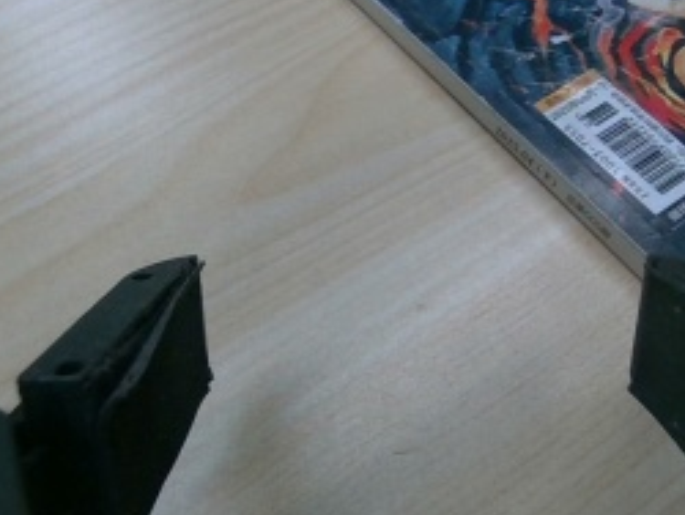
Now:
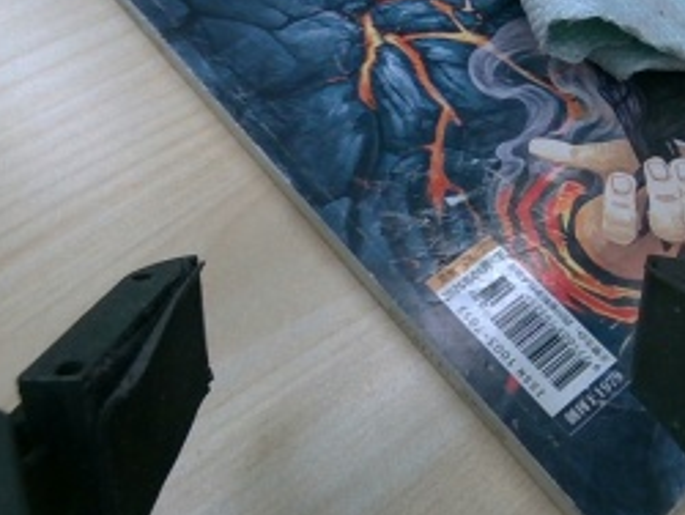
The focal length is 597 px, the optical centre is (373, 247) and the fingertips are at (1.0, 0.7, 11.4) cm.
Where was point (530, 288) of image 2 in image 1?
[632, 112]
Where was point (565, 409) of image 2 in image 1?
[668, 209]
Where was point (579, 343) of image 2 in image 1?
[680, 158]
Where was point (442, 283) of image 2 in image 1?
[549, 106]
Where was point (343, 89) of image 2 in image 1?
out of view
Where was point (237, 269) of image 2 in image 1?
[350, 100]
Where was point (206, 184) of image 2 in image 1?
[317, 31]
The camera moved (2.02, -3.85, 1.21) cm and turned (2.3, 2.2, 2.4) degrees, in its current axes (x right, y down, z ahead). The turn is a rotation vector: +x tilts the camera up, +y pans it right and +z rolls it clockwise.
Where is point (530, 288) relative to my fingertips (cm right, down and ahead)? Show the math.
Match in image 1: (632, 112)
Lens distortion: small
With the camera's turn undone = (632, 112) rotated by (-2.3, -2.2, -2.4) degrees = (598, 129)
Parallax in y = 129 − 288 = -159 px
Pixels from centre = 129 − 247 = -118 px
Depth = (focal length × move down − pixels from centre × move ahead) / parallax = (597 × (-3.85) − (-118) × 1.21) / (-159) = (-2298.45 − (-142.78)) / (-159) = -2155.67 / (-159) = 13.6 cm
Right of the camera = (x − centre x) × depth / focal length = (530 − 373) × 13.6 / 597 = 3.6 cm
Down from the camera = (y − centre y) × depth / focal length = (288 − 247) × 13.6 / 597 = 0.9 cm
Offset = (right, down, depth) − fingertips = (3.6, 0.9, 13.6) − (1.0, 0.7, 11.4) = (2.6, 0.2, 2.2) cm
Between the fingers? no
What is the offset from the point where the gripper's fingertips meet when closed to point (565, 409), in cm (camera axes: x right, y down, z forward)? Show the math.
Match in image 1: (668, 209)
Lens distortion: small
With the camera's turn undone = (668, 209) rotated by (-2.3, -2.2, -2.4) degrees = (638, 222)
Parallax in y = 222 − 409 = -187 px
Pixels from centre = 222 − 247 = -25 px
Depth = (focal length × move down − pixels from centre × move ahead) / parallax = (597 × (-3.85) − (-25) × 1.21) / (-187) = (-2298.45 − (-30.25)) / (-187) = -2268.2 / (-187) = 12.1 cm
Right of the camera = (x − centre x) × depth / focal length = (565 − 373) × 12.1 / 597 = 3.9 cm
Down from the camera = (y − centre y) × depth / focal length = (409 − 247) × 12.1 / 597 = 3.3 cm
Offset = (right, down, depth) − fingertips = (3.9, 3.3, 12.1) − (1.0, 0.7, 11.4) = (2.9, 2.6, 0.7) cm
Between the fingers? no
